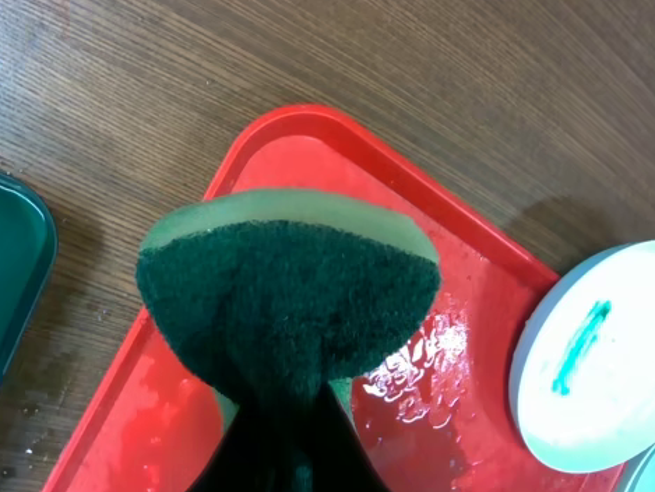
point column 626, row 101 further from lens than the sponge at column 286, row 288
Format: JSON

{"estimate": true}

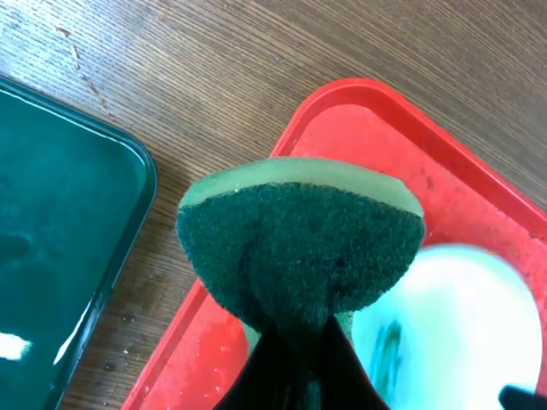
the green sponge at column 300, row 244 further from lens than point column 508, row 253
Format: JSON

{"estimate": false}

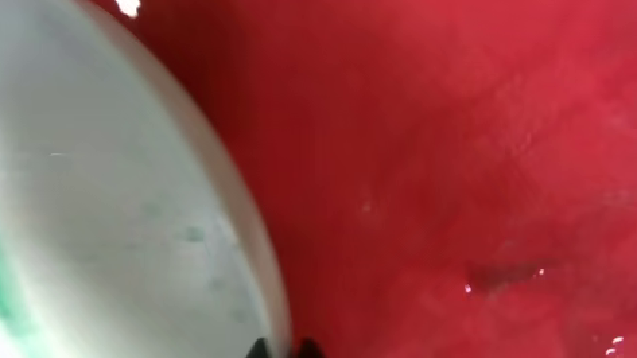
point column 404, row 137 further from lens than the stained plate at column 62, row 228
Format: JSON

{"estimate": false}

